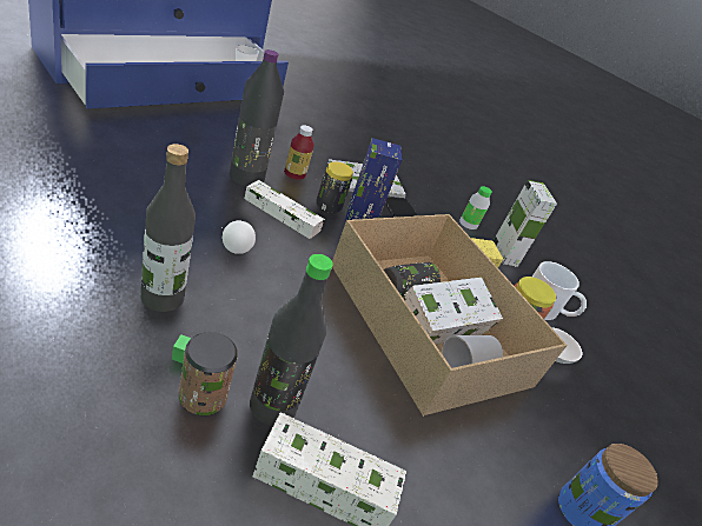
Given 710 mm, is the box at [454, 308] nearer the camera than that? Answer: no
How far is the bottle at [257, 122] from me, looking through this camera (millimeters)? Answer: 1211
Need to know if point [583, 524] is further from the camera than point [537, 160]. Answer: no
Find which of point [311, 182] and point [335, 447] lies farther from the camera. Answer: point [311, 182]
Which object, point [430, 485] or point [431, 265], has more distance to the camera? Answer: point [431, 265]
